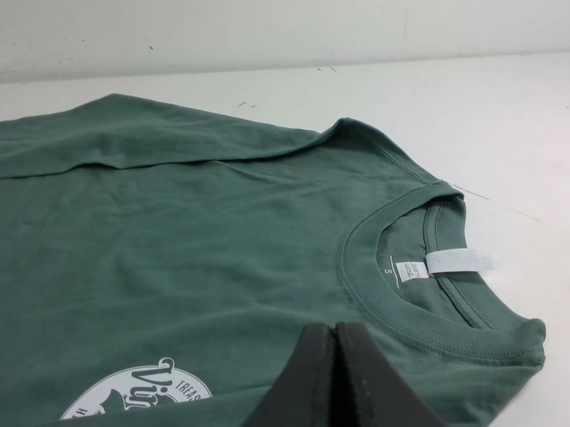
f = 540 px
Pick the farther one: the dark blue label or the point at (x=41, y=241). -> I don't see a dark blue label.
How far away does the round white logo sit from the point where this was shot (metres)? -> 0.304 m
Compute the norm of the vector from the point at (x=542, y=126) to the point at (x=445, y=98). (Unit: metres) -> 0.122 m
